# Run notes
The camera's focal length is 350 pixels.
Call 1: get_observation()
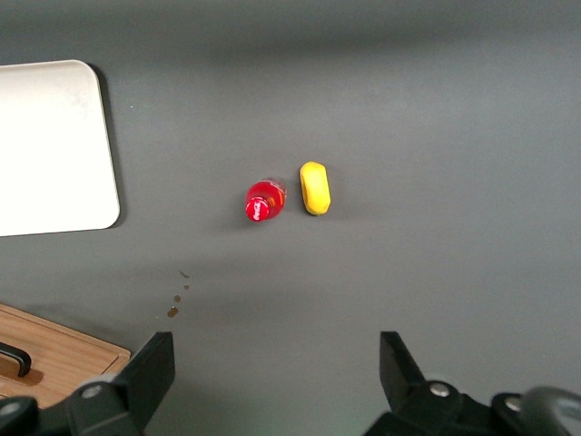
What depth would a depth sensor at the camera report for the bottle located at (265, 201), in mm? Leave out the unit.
404
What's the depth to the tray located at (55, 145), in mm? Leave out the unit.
567
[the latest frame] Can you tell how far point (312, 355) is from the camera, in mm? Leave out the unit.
626
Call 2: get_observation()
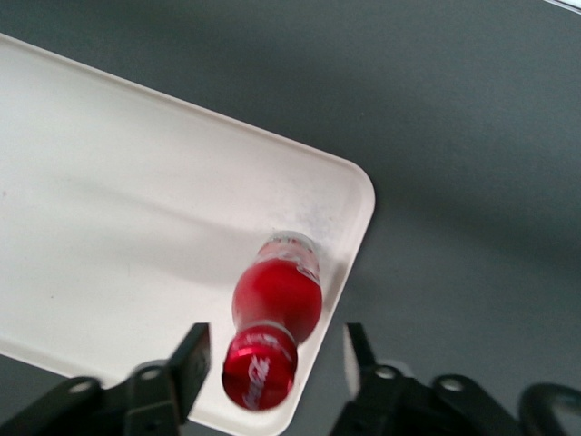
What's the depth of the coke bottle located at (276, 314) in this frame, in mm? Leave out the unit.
167
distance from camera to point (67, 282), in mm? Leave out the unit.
315
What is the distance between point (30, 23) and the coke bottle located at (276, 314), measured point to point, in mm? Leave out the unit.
323
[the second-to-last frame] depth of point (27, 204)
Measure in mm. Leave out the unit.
585
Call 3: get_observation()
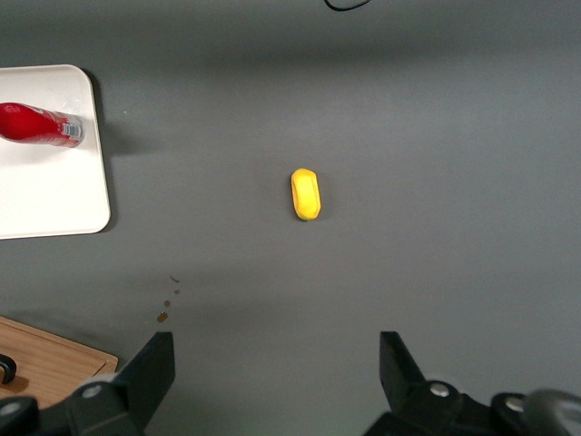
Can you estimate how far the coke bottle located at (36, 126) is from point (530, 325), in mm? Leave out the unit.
858
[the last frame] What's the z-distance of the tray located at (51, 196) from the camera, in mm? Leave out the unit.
576
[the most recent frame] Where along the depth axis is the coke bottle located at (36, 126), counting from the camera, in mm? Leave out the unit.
457
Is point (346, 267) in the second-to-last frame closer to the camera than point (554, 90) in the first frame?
Yes.
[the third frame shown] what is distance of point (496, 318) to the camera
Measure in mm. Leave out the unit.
634
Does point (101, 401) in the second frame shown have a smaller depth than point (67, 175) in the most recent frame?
Yes.
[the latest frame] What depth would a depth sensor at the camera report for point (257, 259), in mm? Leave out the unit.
603
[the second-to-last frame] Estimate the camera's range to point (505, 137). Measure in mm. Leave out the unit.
295
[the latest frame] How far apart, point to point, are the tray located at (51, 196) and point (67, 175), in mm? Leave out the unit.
44
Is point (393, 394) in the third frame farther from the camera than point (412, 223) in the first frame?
No.
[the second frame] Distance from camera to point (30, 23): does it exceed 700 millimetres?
No.
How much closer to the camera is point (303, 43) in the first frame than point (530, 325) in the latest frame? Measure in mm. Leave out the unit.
103
